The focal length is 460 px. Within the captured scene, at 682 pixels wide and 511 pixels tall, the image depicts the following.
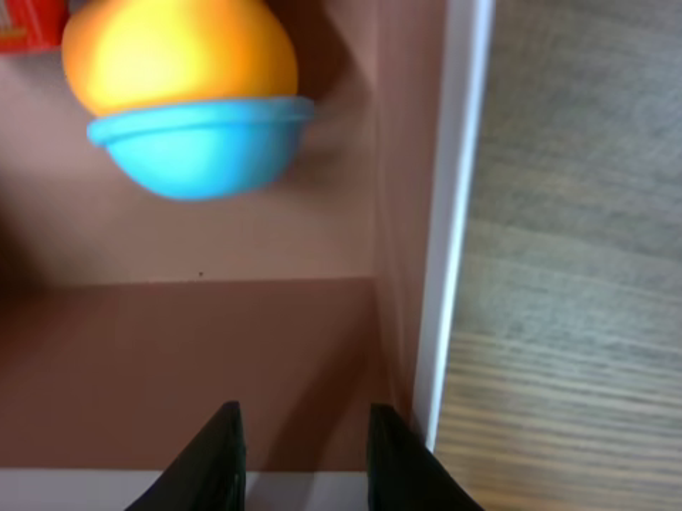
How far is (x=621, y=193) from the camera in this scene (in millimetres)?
159

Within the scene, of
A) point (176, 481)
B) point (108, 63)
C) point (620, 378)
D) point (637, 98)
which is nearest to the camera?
point (176, 481)

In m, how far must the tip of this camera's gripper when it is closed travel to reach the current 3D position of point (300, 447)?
0.016

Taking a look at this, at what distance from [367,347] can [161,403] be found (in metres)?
0.060

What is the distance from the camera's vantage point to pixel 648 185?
0.157 m

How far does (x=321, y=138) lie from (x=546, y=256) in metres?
0.091

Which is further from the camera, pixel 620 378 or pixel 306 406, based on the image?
pixel 620 378

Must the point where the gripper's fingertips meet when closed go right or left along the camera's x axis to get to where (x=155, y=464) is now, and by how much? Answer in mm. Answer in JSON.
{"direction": "left", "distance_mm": 37}

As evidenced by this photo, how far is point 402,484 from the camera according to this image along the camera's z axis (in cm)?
6.5

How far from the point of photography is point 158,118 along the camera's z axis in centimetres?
9.5

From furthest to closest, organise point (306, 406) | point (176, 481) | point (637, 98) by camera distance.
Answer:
point (637, 98), point (306, 406), point (176, 481)

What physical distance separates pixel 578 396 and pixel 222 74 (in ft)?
0.642

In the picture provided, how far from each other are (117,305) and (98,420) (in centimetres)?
5.3

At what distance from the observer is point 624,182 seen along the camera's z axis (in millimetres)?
157

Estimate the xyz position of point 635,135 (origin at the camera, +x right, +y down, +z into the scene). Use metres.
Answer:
(0.092, -0.037, 0.149)

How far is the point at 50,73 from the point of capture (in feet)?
0.436

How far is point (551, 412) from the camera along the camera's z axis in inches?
8.29

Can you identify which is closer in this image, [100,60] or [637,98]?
[100,60]

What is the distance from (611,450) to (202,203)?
21.7 cm

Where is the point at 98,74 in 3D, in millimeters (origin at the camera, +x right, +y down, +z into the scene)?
(-53, -40, 97)

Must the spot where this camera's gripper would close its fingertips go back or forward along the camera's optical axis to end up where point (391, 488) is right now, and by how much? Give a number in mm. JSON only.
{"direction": "back", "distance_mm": 24}

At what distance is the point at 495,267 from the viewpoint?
0.566 ft

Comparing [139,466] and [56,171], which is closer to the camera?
[139,466]

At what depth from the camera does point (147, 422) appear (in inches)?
4.58

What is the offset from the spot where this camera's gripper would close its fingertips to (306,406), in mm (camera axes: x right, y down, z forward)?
(-2, 5, 24)

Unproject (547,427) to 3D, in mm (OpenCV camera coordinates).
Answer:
(94, 79, 216)

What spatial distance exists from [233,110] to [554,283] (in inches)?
5.33
